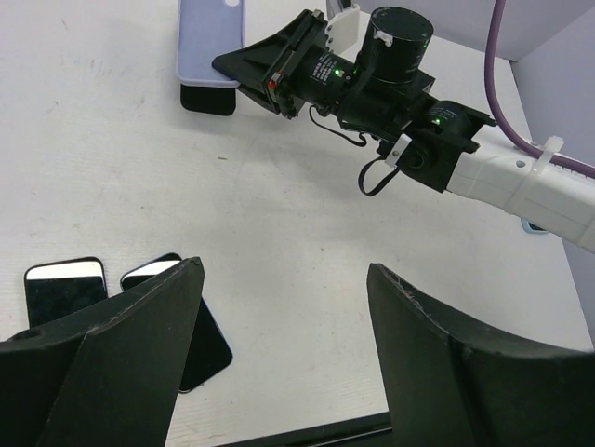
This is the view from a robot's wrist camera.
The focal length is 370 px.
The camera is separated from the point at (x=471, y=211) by 65.9 cm.
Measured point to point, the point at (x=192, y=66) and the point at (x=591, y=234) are 42.5 cm apart.
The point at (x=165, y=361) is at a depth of 11.2 cm.
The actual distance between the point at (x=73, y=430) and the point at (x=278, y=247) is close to 42.0 cm.
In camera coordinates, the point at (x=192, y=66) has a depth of 41.6 cm.
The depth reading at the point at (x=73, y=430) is 7.0 cm.
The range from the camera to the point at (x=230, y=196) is 48.2 cm.
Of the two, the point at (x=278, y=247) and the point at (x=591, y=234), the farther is the point at (x=278, y=247).
